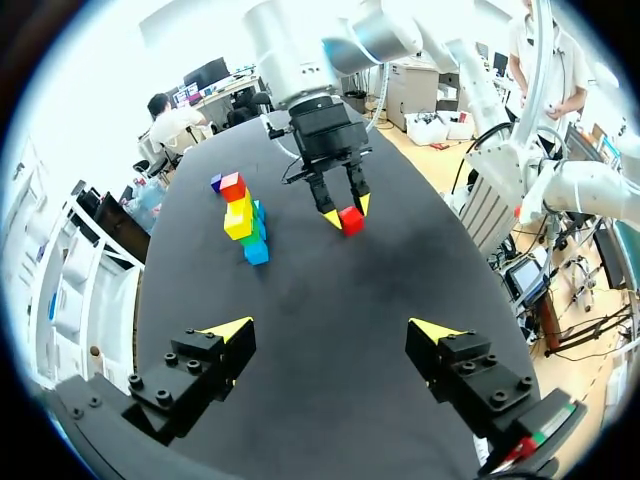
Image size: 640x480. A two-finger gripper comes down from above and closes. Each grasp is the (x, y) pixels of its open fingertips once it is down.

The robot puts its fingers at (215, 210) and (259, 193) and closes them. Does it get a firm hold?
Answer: Yes

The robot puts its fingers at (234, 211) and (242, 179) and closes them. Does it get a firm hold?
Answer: Yes

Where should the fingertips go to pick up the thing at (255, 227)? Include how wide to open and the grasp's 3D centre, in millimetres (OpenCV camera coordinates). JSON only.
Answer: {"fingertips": [[217, 209], [257, 196]], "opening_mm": 71, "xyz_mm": [-140, -64, 291]}

